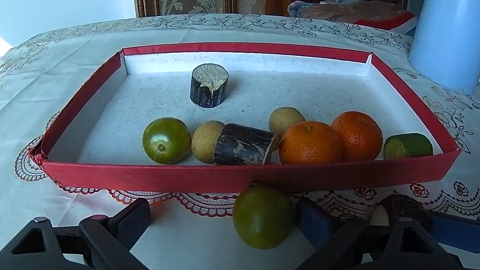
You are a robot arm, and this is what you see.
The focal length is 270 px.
(1) If the photo is trimmed a little at a time from the top, which of the green chunk or the dark round fruit at (400, 208) gets cut off first?
Solution: the green chunk
(2) Sorting by position in the frame with the lowest in the image listed first, which of the loose green fruit at (263, 217) or the green chunk comes first?
Solution: the loose green fruit
(3) If the arm is centered on the loose green fruit at (263, 217) and needs to be centered on the dark round fruit at (400, 208), does it move right or left in the camera view?
Solution: right
(4) If this photo were rotated a quarter turn clockwise, which part would the green chunk end up in, bottom or top?
Solution: bottom
(5) Which direction, right or left as seen in the image, should the green chunk be nudged to get it closer to the loose green fruit at (263, 217)?
Solution: left
